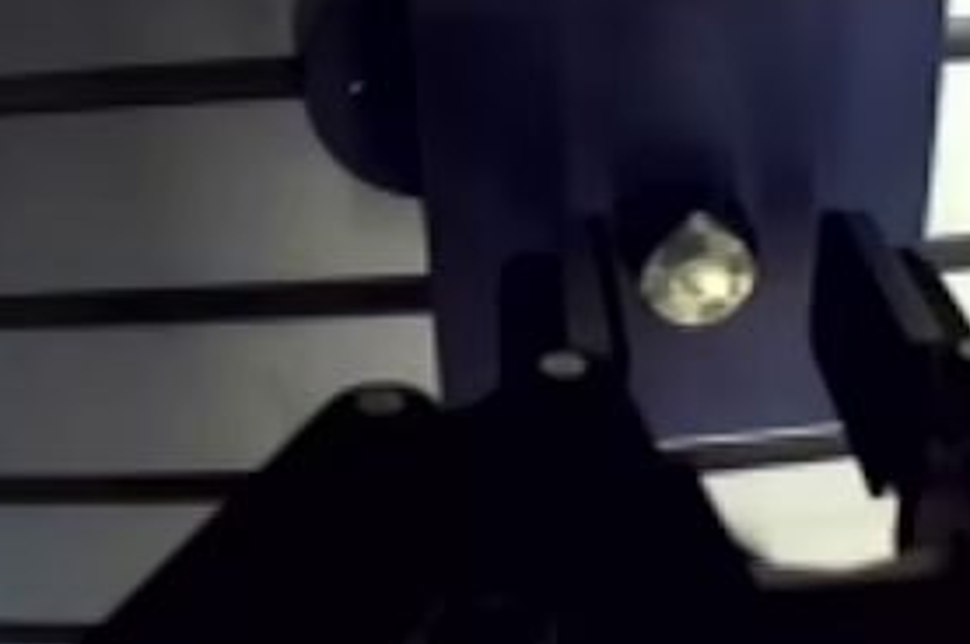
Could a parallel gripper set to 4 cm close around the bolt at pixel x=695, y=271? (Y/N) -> Y
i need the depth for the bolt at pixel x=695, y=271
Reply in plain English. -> Depth: 18.2 cm.
